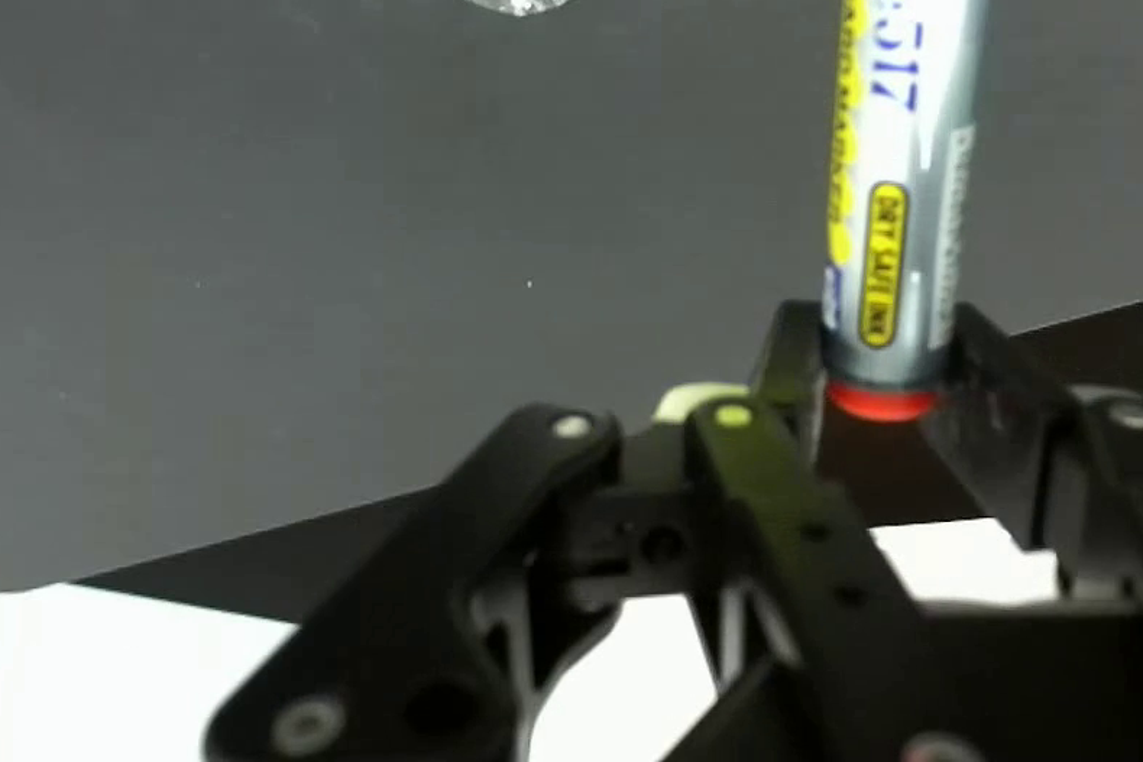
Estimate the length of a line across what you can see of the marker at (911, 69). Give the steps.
Physical size ~ 1.8 cm
Edges: (840, 62), (975, 76)
Size in the image = sqrt((975 - 840)**2 + (76 - 62)**2) = 136 px
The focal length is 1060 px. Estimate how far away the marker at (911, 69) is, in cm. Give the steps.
Depth = focal length * physical size / size in the image = 1060 * 1.8 / 136 = 14.0 cm
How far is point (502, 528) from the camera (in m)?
0.103
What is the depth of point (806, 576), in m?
0.091
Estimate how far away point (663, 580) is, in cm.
12.1
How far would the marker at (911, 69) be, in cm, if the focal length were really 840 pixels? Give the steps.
Depth = focal length * physical size / size in the image = 840 * 1.8 / 136 = 11.1 cm
